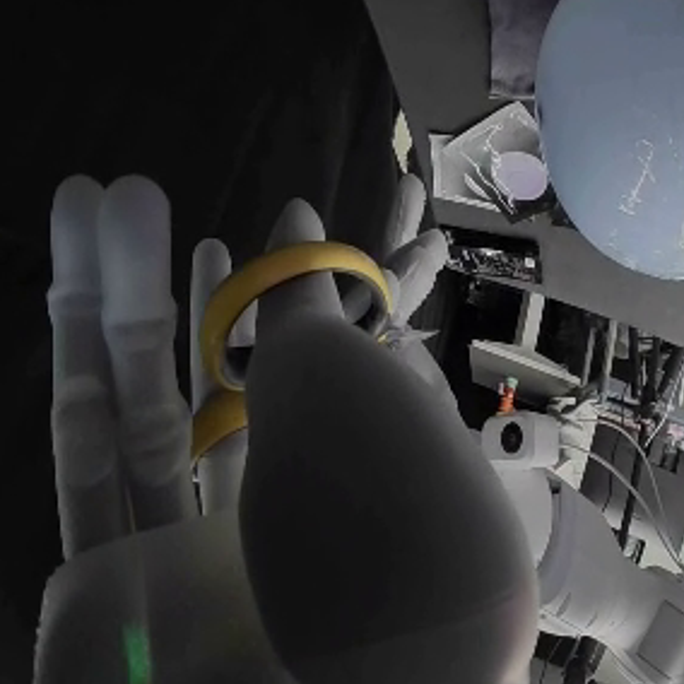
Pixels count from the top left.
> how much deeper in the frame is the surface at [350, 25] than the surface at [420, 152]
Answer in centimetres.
The surface at [350, 25] is farther by 26.8 centimeters.
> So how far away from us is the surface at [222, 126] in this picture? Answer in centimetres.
Estimated at 49.0 centimeters.
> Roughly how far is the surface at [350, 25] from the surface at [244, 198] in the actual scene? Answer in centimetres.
Close to 53.9 centimeters.
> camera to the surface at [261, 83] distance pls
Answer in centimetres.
Around 53.3 centimeters.
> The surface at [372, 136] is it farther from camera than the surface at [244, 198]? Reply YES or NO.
YES
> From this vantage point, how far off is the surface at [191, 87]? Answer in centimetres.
Around 41.7 centimeters.
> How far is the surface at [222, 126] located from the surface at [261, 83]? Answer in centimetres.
About 11.9 centimeters, straight-line.
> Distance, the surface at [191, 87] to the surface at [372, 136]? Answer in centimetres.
Looks like 66.4 centimeters.
